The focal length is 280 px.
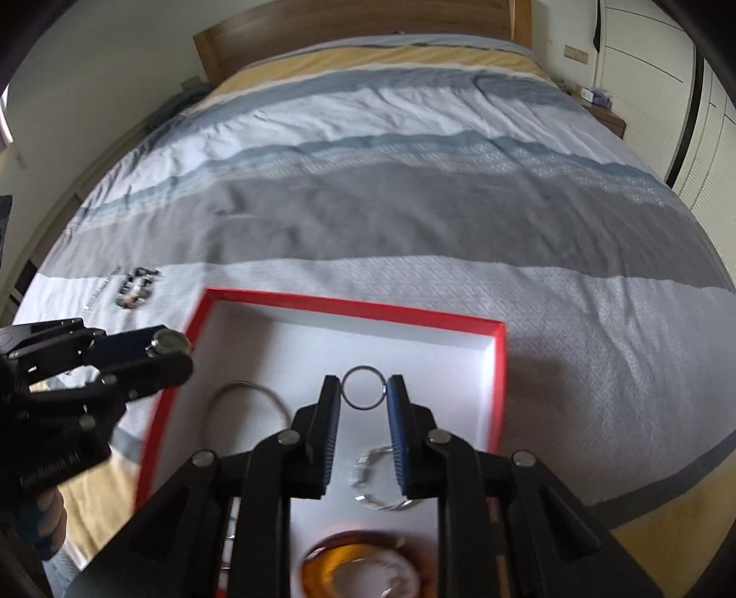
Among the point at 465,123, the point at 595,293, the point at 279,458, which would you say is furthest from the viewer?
the point at 465,123

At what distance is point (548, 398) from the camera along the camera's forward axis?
0.480 feet

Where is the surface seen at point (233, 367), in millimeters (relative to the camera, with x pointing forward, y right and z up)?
(193, -97, -43)

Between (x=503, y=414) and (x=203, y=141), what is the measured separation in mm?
777

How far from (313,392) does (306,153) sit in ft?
1.098

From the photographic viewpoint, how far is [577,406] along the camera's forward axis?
5.43 inches

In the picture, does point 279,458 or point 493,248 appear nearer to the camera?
point 279,458

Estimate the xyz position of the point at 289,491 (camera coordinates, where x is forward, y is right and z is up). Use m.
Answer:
(0.063, -0.020, -0.049)

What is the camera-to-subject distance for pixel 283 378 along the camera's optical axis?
0.184 meters

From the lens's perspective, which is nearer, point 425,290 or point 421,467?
point 421,467

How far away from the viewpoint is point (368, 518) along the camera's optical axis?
131mm

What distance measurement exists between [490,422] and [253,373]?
157 millimetres

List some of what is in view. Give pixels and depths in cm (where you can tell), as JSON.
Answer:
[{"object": "thin dark metal ring", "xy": [363, 370]}, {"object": "wooden headboard", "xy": [349, 27]}, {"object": "tray", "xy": [354, 305], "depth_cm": 16.5}]

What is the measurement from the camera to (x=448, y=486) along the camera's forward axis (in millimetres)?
58

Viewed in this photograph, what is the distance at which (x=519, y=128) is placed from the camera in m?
0.357

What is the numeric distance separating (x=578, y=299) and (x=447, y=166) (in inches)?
8.30

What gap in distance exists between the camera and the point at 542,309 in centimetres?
17.8

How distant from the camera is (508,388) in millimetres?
156
